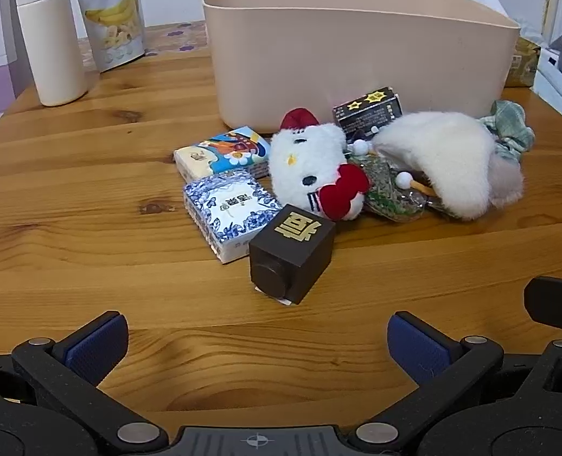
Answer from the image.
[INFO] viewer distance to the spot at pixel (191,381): 0.179 meters.
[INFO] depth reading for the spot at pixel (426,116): 0.269 meters.
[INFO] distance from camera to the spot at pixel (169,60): 0.503 meters.
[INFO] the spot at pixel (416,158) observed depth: 0.252 meters.
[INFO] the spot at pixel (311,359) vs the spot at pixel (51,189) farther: The spot at pixel (51,189).
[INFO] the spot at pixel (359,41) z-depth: 0.273 meters.
